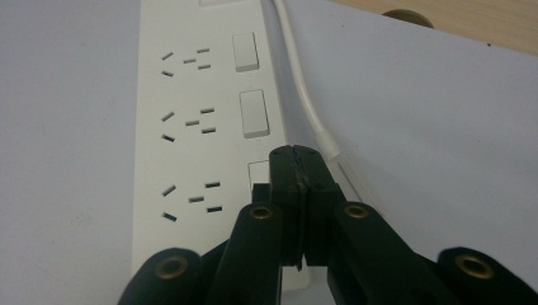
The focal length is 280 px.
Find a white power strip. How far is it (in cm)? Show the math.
Position in the image: (209, 123)
Edge pixels: (136, 134), (284, 138)
Span in the image = sqrt((284 - 136)^2 + (138 - 134)^2) = 148 px
True span ≈ 8.6 cm
Distance from the camera = focal length * true span / span in the image = 280 * 8.6 / 148 = 16.3 cm
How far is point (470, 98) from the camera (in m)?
0.176
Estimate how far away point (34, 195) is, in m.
0.175
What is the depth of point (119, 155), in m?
0.181
